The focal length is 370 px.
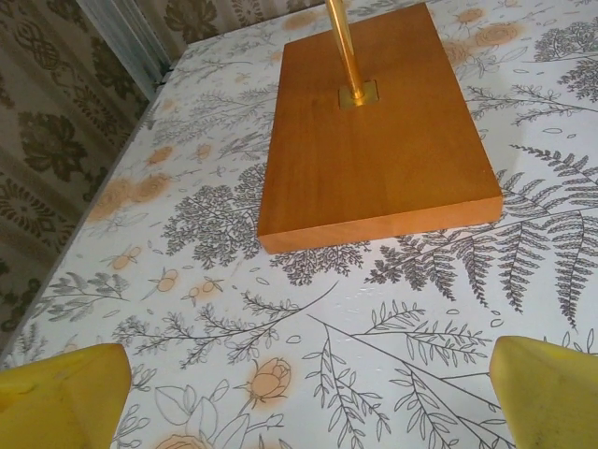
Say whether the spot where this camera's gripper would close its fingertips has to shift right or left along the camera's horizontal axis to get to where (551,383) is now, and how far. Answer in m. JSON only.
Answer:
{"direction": "right", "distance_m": 0.048}

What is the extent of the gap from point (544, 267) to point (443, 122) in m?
0.091

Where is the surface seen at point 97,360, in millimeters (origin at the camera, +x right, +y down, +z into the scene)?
(-47, 31, 82)

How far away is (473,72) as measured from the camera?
0.804 feet

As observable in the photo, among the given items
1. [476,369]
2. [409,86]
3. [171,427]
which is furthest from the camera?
[409,86]

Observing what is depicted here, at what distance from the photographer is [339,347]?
16.1 centimetres

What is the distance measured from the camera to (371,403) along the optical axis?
0.471ft

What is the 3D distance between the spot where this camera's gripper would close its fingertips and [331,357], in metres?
0.071

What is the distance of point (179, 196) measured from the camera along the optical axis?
26.5cm

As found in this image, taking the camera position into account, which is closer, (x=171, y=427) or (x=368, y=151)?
(x=171, y=427)

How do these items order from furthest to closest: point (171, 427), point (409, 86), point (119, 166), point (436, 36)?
1. point (119, 166)
2. point (436, 36)
3. point (409, 86)
4. point (171, 427)

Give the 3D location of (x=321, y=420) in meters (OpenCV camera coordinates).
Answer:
(0.008, 0.078, 0.145)

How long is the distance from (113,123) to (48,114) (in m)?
0.081

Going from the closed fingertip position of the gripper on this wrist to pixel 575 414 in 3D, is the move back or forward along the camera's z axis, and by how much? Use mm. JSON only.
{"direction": "back", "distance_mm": 27}

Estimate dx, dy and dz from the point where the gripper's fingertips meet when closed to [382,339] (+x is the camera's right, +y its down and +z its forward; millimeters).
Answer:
(33, 15, 64)

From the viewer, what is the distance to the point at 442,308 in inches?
6.19

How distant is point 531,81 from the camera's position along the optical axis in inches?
8.74

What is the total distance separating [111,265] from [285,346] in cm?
14.5

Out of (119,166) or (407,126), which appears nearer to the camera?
(407,126)

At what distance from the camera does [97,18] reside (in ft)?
1.352

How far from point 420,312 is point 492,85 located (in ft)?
0.535

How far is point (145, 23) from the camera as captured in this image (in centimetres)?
44.5

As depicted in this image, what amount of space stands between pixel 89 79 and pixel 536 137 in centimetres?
43.3

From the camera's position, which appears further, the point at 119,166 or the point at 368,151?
the point at 119,166

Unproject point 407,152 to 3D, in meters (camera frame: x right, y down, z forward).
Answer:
(0.057, -0.039, 0.195)

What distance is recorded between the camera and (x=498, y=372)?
91mm

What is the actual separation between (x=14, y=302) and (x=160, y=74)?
1.054 ft
